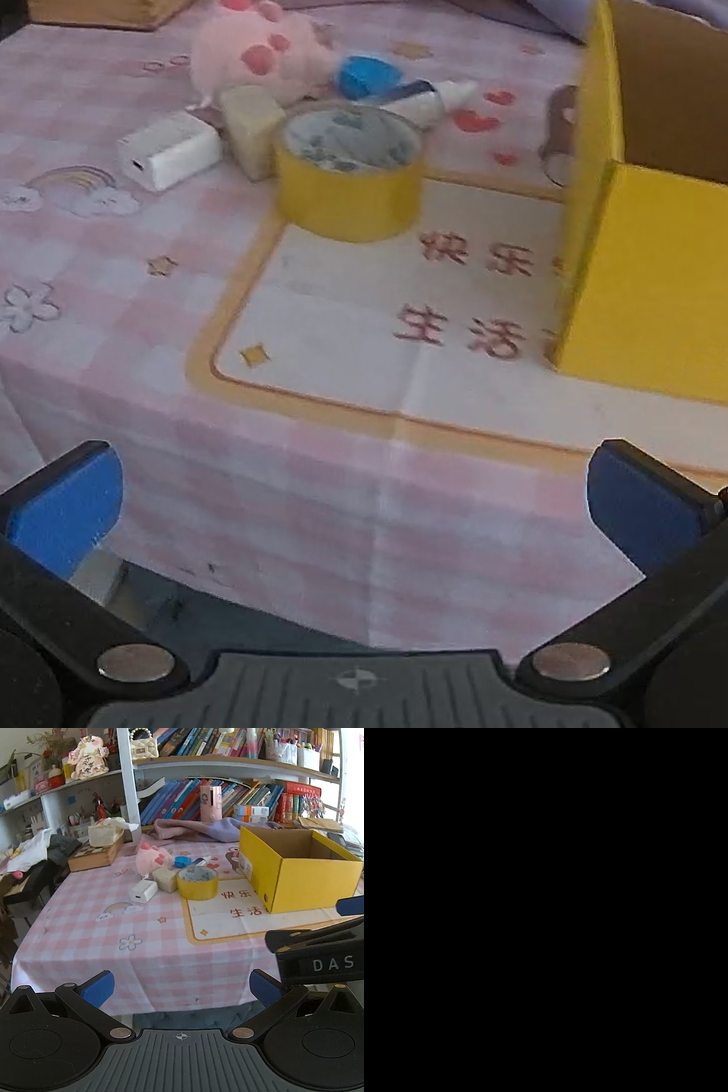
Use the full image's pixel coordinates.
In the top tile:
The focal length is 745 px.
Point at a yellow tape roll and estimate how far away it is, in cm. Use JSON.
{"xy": [349, 186], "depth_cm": 39.7}
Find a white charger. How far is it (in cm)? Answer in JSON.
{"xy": [168, 149], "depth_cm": 44.0}
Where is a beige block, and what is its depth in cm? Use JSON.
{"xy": [255, 119], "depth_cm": 44.5}
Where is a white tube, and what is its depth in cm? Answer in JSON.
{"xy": [435, 96], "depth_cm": 49.8}
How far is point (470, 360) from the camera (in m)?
0.351
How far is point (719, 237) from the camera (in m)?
0.272
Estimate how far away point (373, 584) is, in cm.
35.8
